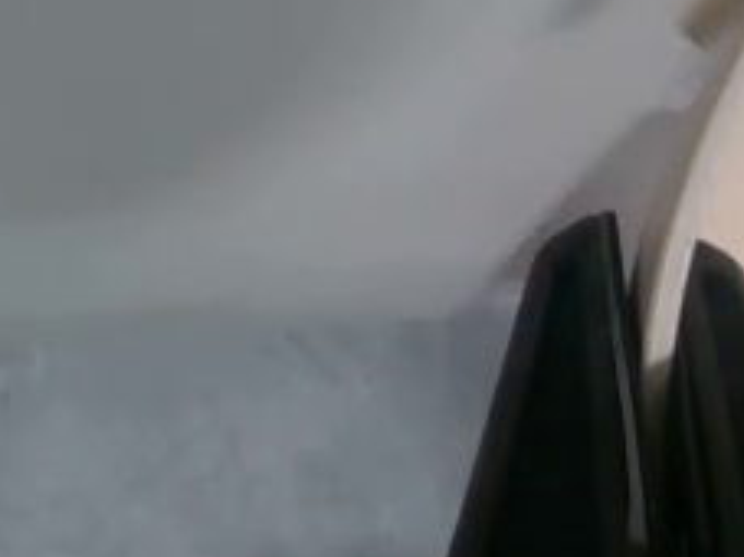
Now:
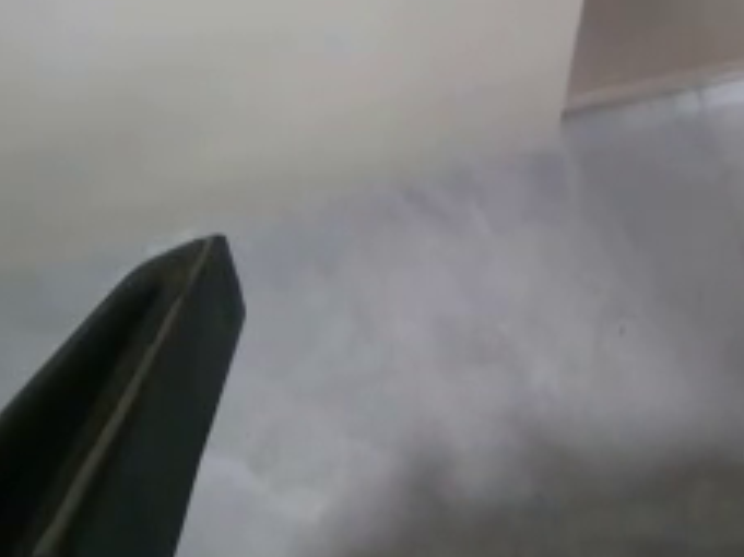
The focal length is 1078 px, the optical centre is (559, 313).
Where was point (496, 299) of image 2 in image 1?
[356, 445]
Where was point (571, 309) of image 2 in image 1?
[421, 463]
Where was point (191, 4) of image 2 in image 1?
[251, 189]
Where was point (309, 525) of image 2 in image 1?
out of view
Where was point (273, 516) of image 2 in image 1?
out of view
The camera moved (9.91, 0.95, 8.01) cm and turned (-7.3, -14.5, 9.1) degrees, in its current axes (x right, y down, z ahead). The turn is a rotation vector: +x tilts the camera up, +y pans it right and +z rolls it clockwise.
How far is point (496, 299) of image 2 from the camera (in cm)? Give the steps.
Match in image 1: (356, 445)
Lens distortion: small
With the camera's turn undone = (356, 445) rotated by (7.3, 14.5, -9.1) degrees = (643, 314)
Disparity in x = 643 - 496 = 147 px
Pixels from centre = 643 - 559 = 84 px
Depth = (focal length * move right - pixels from centre * move ahead) / disparity = (1078 * 9.91 - 84 * 8.01) / 147 = (10682.98 - 672.84) / 147 = 10010.14 / 147 = 68.1 cm
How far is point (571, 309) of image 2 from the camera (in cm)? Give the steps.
Match in image 1: (421, 463)
Lens distortion: small
With the camera's turn undone = (421, 463) rotated by (7.3, 14.5, -9.1) degrees = (709, 323)
Disparity in x = 709 - 571 = 138 px
Pixels from centre = 709 - 559 = 150 px
Depth = (focal length * move right - pixels from centre * move ahead) / disparity = (1078 * 9.91 - 150 * 8.01) / 138 = (10682.98 - 1201.5) / 138 = 9481.48 / 138 = 68.7 cm
